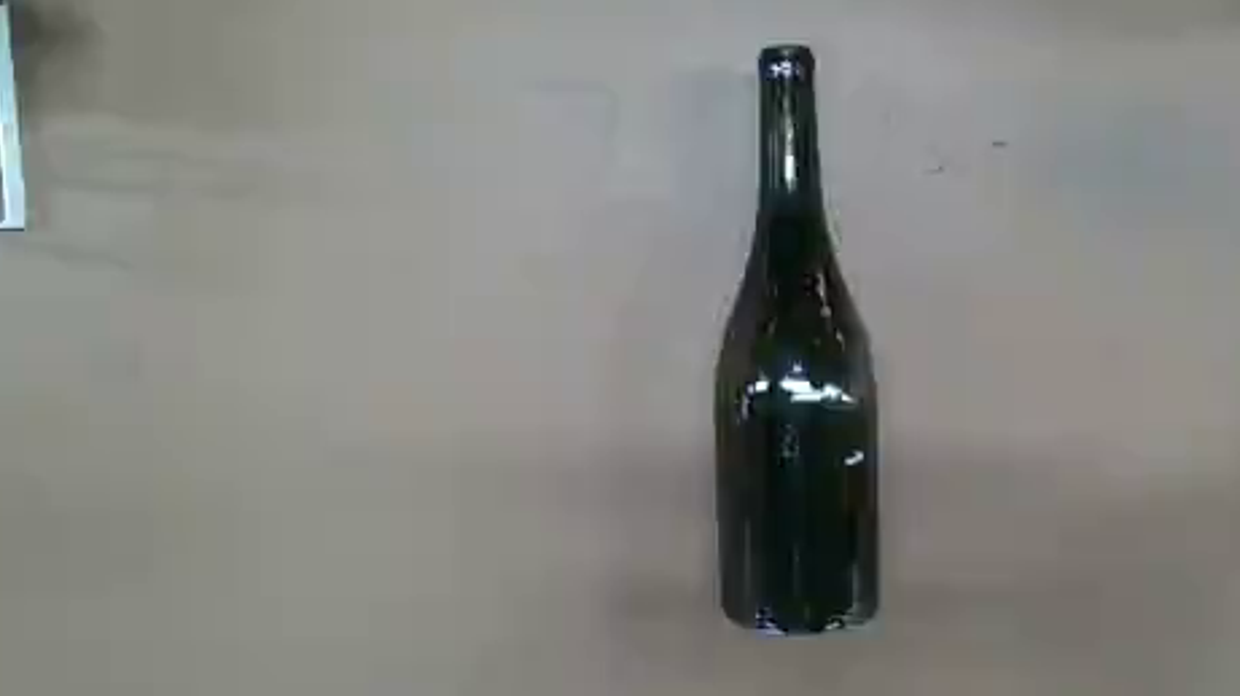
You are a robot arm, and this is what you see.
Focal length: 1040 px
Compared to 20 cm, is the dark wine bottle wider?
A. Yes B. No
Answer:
B
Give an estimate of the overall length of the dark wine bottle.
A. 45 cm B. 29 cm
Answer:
B
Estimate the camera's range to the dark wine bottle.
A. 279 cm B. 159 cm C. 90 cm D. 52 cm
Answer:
D
